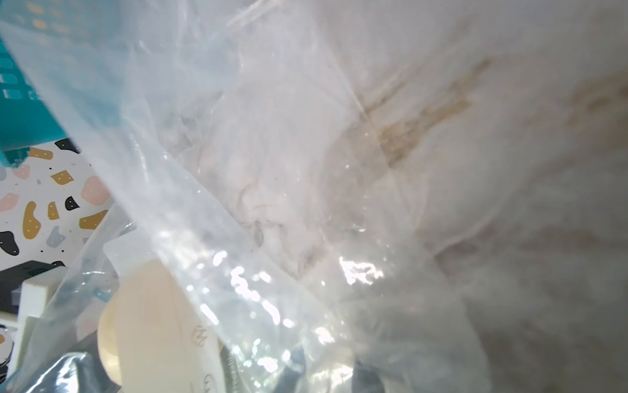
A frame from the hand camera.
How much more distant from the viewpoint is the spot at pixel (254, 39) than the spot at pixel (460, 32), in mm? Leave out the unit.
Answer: 52
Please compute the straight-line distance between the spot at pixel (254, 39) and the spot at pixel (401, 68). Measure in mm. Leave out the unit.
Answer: 67
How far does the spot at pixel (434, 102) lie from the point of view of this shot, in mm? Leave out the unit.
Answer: 63
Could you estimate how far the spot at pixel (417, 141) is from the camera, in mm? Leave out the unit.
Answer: 67
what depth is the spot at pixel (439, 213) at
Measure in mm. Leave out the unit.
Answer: 67
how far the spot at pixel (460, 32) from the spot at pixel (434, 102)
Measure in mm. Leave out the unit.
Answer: 14
